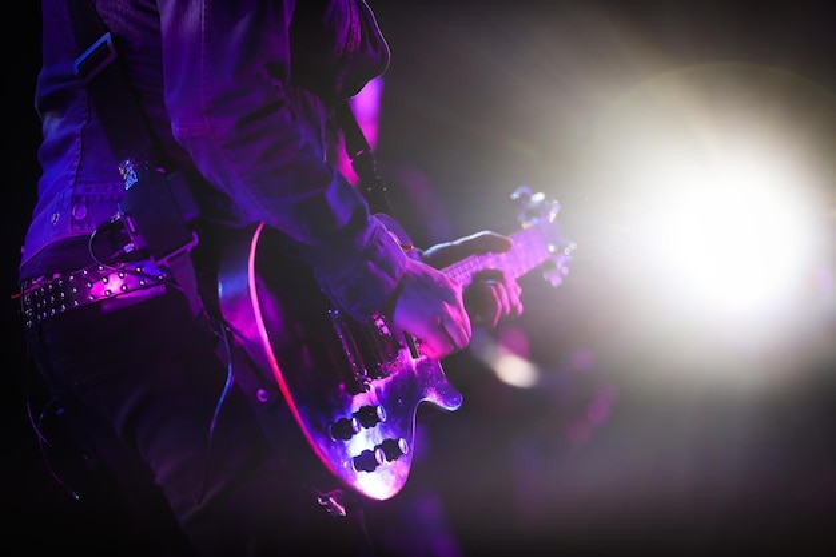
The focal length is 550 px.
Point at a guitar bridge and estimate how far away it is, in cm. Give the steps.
Pixel: (366, 349)
Endpoints: (338, 310), (377, 378)
Size in the image = sqrt((377 - 338)**2 + (378 - 310)**2) = 78 px
True size ~ 11.5 cm
Depth = focal length * true size / size in the image = 550 * 11.5 / 78 = 81.1 cm
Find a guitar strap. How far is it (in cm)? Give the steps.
Pixel: (362, 160)
Endpoints: (341, 103), (386, 214)
Size in the image = sqrt((386 - 341)**2 + (214 - 103)**2) = 120 px
True size ~ 25.1 cm
Depth = focal length * true size / size in the image = 550 * 25.1 / 120 = 115.0 cm
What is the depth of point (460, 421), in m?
1.47
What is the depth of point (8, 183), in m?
1.12
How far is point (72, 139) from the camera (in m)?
0.71
